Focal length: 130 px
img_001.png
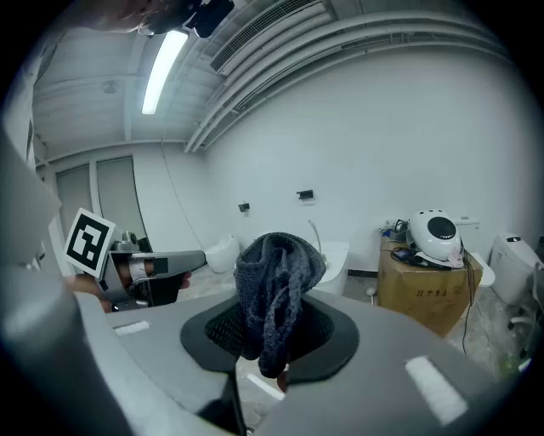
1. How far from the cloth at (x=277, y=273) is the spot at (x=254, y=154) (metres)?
about 2.07 m
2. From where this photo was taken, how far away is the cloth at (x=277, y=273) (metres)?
about 0.09 m
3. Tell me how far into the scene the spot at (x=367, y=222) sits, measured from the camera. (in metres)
about 1.19 m
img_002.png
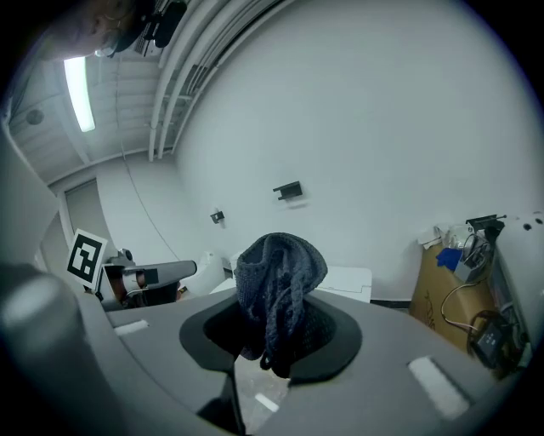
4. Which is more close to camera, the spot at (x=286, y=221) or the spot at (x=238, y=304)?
the spot at (x=238, y=304)
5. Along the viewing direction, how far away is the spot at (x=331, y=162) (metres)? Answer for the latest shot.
about 0.67 m
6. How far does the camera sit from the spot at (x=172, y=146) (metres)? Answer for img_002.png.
about 1.92 m
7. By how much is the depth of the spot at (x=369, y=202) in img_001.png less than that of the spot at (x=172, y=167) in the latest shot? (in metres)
0.95 m
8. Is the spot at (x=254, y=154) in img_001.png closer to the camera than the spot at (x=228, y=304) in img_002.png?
no
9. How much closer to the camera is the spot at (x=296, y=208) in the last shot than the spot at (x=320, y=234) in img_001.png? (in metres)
0.61 m
